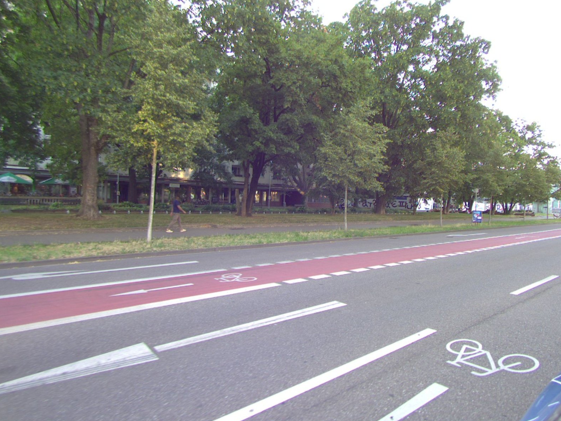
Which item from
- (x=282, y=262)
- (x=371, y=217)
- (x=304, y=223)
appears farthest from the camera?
(x=371, y=217)

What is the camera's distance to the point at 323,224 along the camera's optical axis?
22.3 metres

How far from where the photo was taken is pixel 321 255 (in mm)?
10504

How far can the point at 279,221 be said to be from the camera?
70.6 feet

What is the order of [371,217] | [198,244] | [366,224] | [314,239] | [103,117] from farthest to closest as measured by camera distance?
[371,217], [366,224], [314,239], [198,244], [103,117]

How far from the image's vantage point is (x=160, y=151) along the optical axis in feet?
41.6

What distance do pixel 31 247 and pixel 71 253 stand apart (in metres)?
1.93

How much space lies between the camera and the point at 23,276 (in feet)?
23.6

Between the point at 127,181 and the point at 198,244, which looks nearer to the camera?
the point at 198,244

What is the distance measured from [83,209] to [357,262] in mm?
14013

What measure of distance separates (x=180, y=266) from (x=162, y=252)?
2.30m

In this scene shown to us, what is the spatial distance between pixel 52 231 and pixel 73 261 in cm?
586

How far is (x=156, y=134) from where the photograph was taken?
414 inches

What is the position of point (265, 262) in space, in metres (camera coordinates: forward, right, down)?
(9.09, -0.38, 1.30)

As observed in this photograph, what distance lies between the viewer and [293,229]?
1863cm

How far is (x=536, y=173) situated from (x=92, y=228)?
41.8 meters

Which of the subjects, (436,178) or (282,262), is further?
(436,178)

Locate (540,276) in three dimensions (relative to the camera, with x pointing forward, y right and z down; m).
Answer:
(7.83, 5.80, 1.42)

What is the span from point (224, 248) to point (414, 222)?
20.7m

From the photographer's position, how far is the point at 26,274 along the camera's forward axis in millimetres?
7349

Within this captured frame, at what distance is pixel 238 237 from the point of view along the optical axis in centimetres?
1444

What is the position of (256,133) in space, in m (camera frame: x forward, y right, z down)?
(16.43, -1.11, -3.47)

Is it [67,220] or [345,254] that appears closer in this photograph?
[345,254]
